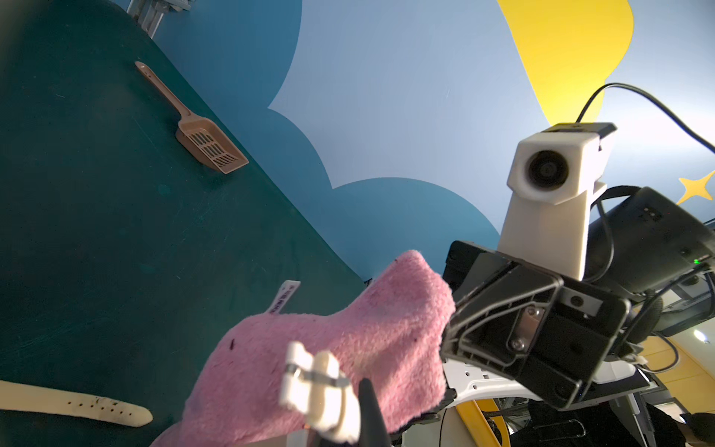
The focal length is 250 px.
The distance from the camera to the spot at (97, 234) is 10.0 inches.
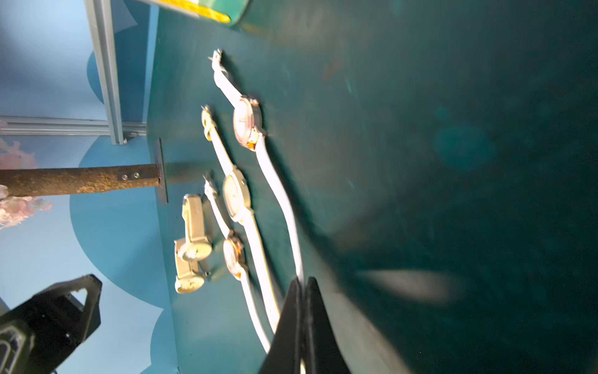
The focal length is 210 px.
The distance from the camera to the spot at (127, 279) is 24.4 inches.
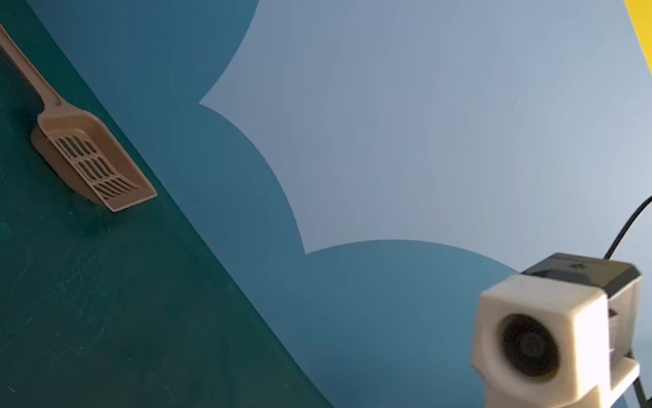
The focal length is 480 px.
The distance from the camera to the spot at (475, 23) is 21.3 inches.
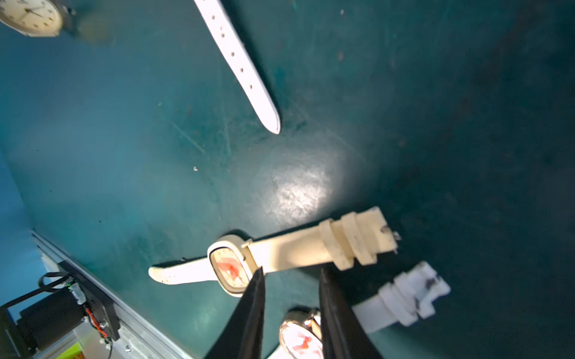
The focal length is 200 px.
The distance from the camera to the spot at (249, 112) is 3.7 inches.
